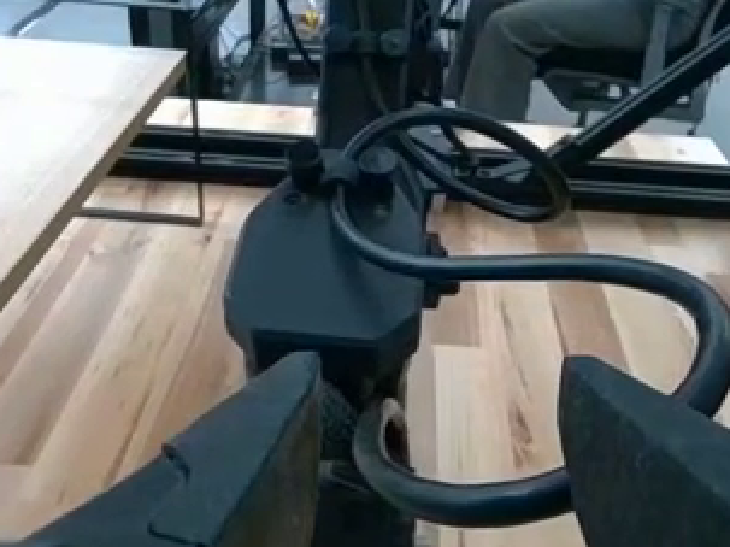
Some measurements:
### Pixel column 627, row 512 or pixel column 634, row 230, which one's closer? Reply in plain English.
The nearer to the camera, of pixel column 634, row 230 and pixel column 627, row 512, is pixel column 627, row 512.

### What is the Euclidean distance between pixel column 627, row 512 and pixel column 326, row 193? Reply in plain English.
In the real scene, pixel column 627, row 512 and pixel column 326, row 193 are separated by 0.188m, point to point.

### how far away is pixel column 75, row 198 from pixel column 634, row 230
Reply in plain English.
The segment joining pixel column 634, row 230 and pixel column 75, row 198 has a length of 0.474m.

